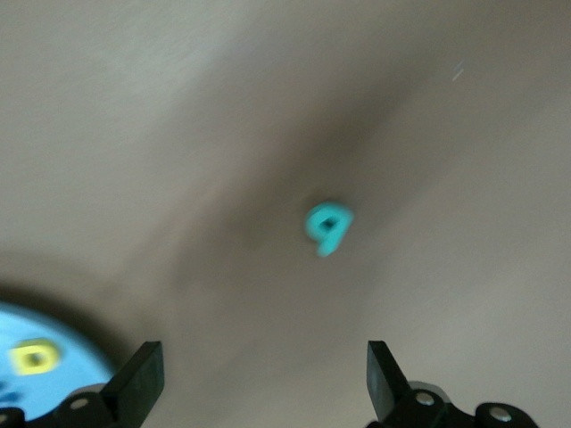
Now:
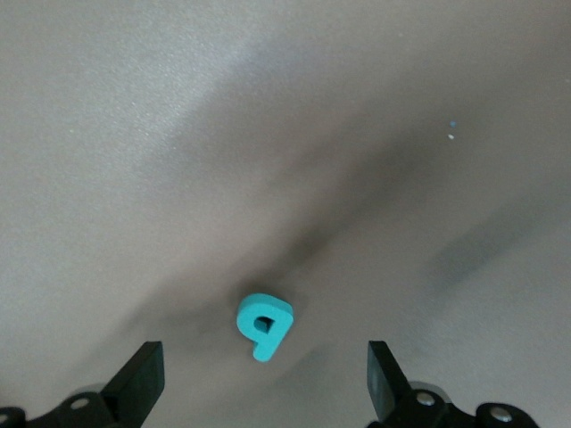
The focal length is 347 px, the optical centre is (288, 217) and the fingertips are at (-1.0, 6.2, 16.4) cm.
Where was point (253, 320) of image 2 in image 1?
[317, 225]
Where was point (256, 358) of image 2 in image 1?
[320, 254]
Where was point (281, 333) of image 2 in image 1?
[342, 229]
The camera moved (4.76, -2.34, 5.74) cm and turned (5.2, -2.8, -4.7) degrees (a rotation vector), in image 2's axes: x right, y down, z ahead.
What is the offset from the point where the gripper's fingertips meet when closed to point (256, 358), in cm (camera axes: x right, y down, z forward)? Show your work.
Same point in image 1: (320, 254)
Lens distortion: small
Without the rotation = (320, 254) rotated by (-5.2, 2.8, 4.7) degrees = (333, 290)
Shift in x = 333 - 256 = 77 px
Pixels from centre = 333 - 288 = 45 px
Depth = (focal length · move right - pixels from centre · move ahead) / shift = (347 · 4.76 - 45 · 5.74) / 77 = (1651.72 - 258.3) / 77 = 1393.42 / 77 = 18.1 cm
Right of the camera = (x - centre x) · depth / focal length = (256 - 288) · 18.1 / 347 = -1.7 cm
Down from the camera = (y - centre y) · depth / focal length = (358 - 217) · 18.1 / 347 = 7.4 cm
From the fingertips = (right, down, depth) - fingertips = (-1.7, 7.4, 18.1) - (-1.0, 6.2, 16.4) = (-0.7, 1.2, 1.7) cm
Between the fingers? no
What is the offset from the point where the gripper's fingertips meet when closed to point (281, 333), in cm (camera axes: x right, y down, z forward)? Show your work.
Same point in image 1: (342, 229)
Lens distortion: small
Without the rotation = (342, 229) rotated by (-5.2, 2.8, 4.7) degrees = (358, 266)
Shift in x = 358 - 281 = 77 px
Pixels from centre = 358 - 288 = 70 px
Depth = (focal length · move right - pixels from centre · move ahead) / shift = (347 · 4.76 - 70 · 5.74) / 77 = (1651.72 - 401.8) / 77 = 1249.92 / 77 = 16.2 cm
Right of the camera = (x - centre x) · depth / focal length = (281 - 288) · 16.2 / 347 = -0.3 cm
Down from the camera = (y - centre y) · depth / focal length = (333 - 217) · 16.2 / 347 = 5.4 cm
From the fingertips = (right, down, depth) - fingertips = (-0.3, 5.4, 16.2) - (-1.0, 6.2, 16.4) = (0.7, -0.8, -0.2) cm
Between the fingers? yes
